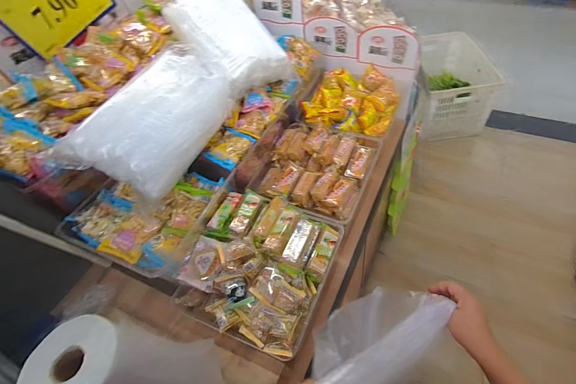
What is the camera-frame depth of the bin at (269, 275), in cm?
62.8
